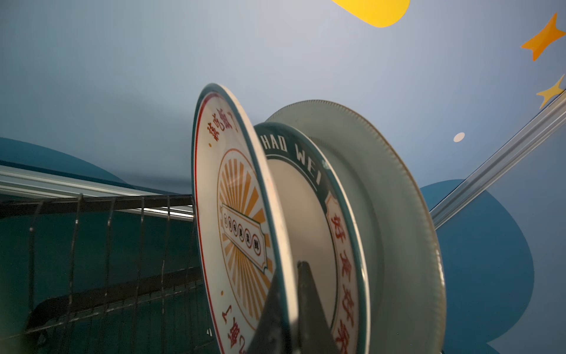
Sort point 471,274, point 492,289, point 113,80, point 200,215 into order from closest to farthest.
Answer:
point 200,215
point 113,80
point 492,289
point 471,274

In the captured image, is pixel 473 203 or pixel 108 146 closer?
pixel 108 146

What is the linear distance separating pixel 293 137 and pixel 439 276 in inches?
3.80

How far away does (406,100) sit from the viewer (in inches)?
15.62

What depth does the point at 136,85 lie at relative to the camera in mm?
310

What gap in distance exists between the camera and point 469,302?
537 millimetres

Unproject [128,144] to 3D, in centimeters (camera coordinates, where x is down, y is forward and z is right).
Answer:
(-3.0, 36.6, -28.7)

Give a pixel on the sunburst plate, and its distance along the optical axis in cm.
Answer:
(233, 214), 16.1 cm

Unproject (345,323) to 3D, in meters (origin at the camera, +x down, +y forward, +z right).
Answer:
(0.075, 0.099, 0.030)

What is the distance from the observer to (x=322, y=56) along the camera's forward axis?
0.324 meters

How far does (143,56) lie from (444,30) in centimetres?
47.7

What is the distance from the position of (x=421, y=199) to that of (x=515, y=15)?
0.470 meters

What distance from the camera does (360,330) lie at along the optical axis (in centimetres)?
9.0

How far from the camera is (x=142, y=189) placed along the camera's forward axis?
0.431 m

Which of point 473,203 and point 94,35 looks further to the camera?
point 473,203

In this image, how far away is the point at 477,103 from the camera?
42.9 centimetres

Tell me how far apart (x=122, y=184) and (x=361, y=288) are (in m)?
0.498

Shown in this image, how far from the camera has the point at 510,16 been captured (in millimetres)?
333
